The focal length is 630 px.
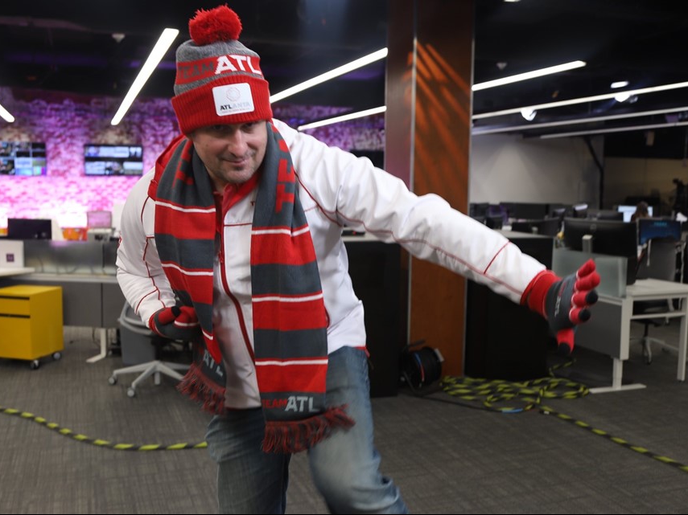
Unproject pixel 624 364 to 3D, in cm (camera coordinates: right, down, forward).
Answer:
(242, 92, 553)

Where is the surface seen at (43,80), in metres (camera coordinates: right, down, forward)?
(-4.76, -2.80, 9.79)

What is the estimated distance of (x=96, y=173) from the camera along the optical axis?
1231cm

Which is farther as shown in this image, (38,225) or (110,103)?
(110,103)

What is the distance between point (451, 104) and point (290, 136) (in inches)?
138

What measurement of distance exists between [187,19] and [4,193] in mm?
7684

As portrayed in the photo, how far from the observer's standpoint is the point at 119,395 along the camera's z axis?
177 inches

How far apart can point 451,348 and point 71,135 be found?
9980 millimetres

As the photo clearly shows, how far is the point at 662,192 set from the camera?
716 inches

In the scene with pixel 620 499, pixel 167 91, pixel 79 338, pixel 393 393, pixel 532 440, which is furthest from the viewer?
pixel 167 91

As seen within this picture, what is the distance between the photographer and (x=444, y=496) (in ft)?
9.76

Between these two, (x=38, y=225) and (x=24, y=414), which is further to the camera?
(x=38, y=225)

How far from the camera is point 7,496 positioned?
9.42 feet

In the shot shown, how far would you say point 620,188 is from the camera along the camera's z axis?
1808 cm

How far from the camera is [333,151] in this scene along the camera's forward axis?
1.46 meters

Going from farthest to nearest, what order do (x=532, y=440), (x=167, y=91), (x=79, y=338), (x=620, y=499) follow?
1. (x=167, y=91)
2. (x=79, y=338)
3. (x=532, y=440)
4. (x=620, y=499)

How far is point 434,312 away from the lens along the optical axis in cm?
484

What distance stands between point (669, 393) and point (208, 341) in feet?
14.2

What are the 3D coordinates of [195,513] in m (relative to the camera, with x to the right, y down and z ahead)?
(-0.66, 1.13, 2.75)

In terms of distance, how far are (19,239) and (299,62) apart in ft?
18.1

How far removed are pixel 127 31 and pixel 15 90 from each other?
22.5 feet

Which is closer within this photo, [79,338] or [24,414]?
[24,414]

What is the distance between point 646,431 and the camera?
391 centimetres
